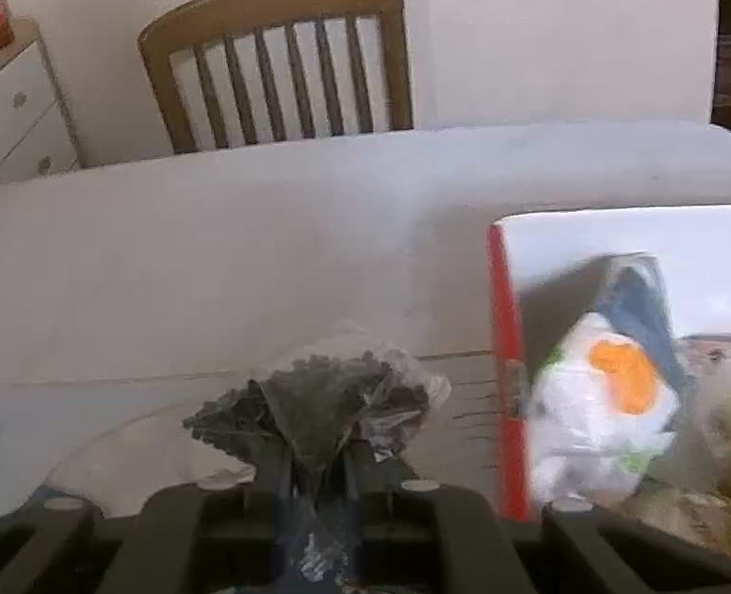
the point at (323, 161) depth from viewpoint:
611 millimetres
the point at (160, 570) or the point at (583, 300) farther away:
The point at (583, 300)
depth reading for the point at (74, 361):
446 millimetres
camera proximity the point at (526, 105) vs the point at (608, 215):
The point at (608, 215)
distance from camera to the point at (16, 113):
1097 millimetres
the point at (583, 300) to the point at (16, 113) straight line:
1102 millimetres
